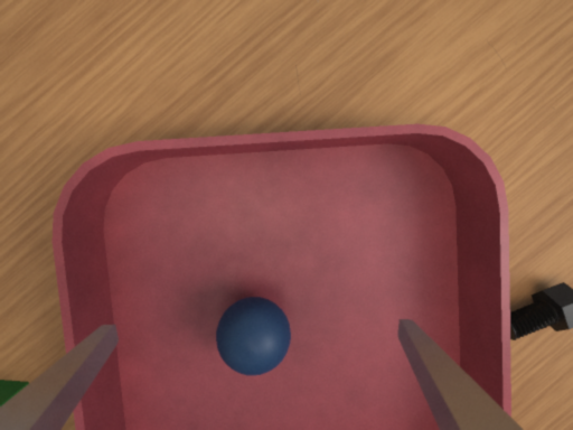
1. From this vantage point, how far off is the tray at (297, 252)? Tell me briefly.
21.9 cm.
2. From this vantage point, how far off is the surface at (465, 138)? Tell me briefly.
17.5 cm.
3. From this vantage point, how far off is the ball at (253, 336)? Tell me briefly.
17.9 cm.
